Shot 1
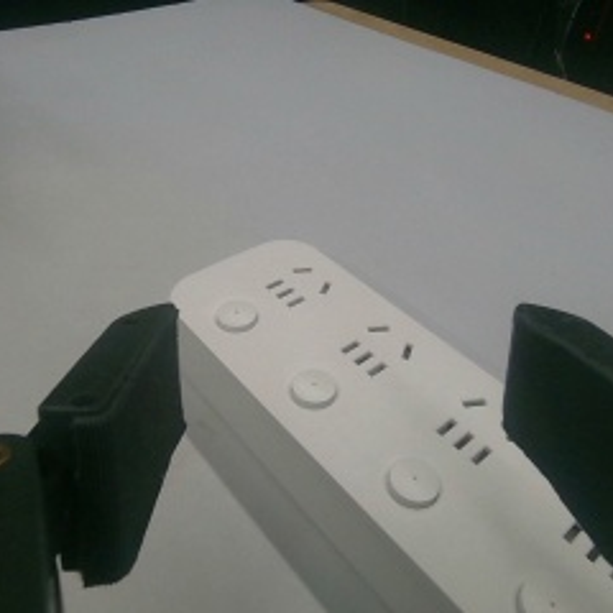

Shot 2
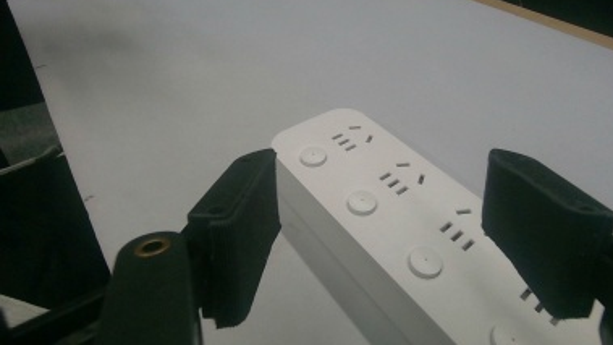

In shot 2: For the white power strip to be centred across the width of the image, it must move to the left.
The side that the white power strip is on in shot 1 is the right.
